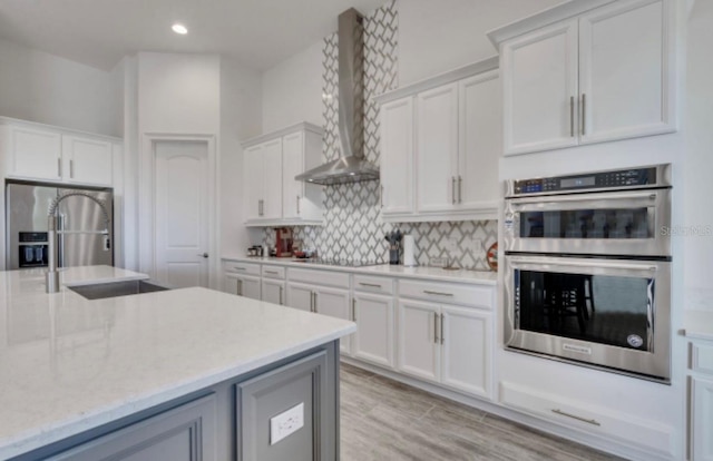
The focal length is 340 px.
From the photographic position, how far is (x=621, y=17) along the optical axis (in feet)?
5.85

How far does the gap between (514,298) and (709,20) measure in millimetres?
1942

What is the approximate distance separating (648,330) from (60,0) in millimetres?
5504

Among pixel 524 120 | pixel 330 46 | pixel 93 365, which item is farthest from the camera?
pixel 330 46

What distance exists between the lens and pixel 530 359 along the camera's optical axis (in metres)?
2.08

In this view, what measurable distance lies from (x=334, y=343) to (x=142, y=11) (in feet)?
13.9

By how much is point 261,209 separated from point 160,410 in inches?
153

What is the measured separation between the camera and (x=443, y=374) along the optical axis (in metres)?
2.47

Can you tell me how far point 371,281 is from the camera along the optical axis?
9.54ft

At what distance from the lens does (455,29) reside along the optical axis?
3.06 m

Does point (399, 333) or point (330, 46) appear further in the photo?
point (330, 46)

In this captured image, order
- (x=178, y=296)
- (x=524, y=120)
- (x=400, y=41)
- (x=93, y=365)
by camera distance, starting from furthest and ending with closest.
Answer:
(x=400, y=41) > (x=524, y=120) > (x=178, y=296) > (x=93, y=365)

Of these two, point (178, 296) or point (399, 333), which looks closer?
point (178, 296)

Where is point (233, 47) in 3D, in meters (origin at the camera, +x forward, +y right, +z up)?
(4.29, -1.55, 2.31)

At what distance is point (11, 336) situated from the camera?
3.38ft

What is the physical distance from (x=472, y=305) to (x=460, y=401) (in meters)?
0.74

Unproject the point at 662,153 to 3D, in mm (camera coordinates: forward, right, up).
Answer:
(1689, 1515, 384)

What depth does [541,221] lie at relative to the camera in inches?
79.8

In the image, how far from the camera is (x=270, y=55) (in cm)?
453

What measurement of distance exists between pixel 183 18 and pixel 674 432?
5176mm

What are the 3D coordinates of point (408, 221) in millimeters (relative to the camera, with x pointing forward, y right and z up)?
(3002, 456, 83)

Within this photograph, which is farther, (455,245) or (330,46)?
(330,46)

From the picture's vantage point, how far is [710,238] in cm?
193
